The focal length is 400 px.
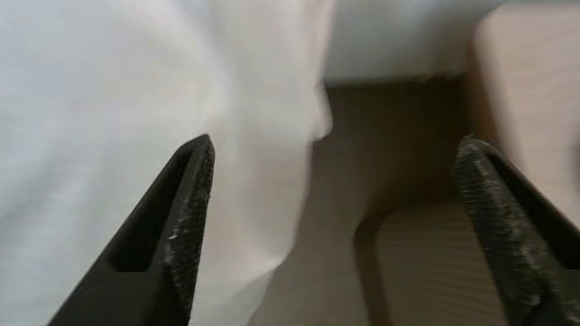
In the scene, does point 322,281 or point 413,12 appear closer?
point 413,12

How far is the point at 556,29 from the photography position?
0.233 m

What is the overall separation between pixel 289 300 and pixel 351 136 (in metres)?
0.317

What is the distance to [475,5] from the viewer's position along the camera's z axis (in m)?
0.248

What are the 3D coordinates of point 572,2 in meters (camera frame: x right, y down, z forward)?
(0.177, -0.101, 0.245)

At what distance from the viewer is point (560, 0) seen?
0.803 ft

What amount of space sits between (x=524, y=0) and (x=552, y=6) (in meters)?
0.016

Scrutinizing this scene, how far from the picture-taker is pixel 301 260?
71.9 cm

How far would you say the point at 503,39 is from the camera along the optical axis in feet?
0.734

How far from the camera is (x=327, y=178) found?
73.8 cm

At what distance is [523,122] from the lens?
0.698 feet

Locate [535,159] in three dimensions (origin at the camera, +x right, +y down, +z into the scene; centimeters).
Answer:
(13.1, -0.2, 21.0)

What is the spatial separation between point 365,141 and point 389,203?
0.414ft

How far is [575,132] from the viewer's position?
0.715 feet

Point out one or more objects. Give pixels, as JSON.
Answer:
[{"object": "duvet", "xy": [63, 96]}]

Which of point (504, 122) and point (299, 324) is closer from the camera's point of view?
point (504, 122)

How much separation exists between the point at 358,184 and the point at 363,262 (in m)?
0.141

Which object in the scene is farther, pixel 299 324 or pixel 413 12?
pixel 299 324
